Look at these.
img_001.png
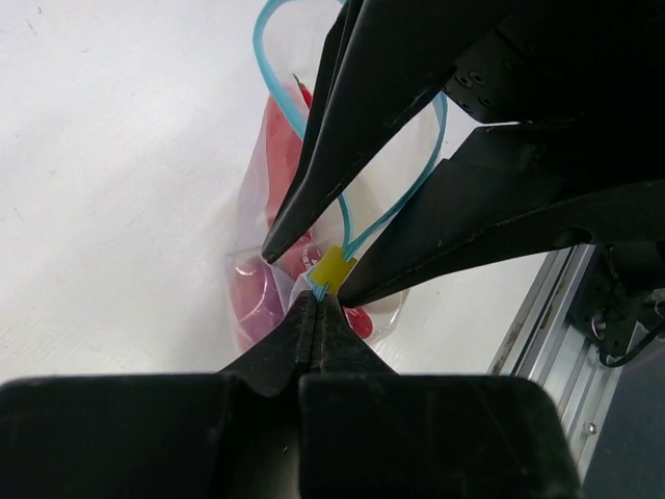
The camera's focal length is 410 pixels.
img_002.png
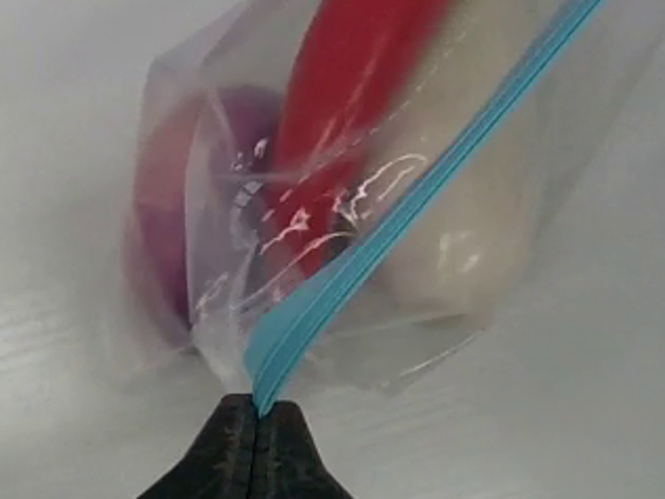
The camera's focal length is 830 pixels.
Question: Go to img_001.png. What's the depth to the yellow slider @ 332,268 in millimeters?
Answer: 142 millimetres

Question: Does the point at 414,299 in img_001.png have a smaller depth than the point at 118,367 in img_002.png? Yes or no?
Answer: No

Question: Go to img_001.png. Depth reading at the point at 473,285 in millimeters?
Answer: 391 millimetres

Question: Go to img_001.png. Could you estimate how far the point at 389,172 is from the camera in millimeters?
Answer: 401 millimetres

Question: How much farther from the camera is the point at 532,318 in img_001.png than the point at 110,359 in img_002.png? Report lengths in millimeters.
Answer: 134 millimetres

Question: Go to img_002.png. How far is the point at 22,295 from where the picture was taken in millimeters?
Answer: 262 millimetres

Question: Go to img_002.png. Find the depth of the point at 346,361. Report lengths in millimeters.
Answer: 287 millimetres

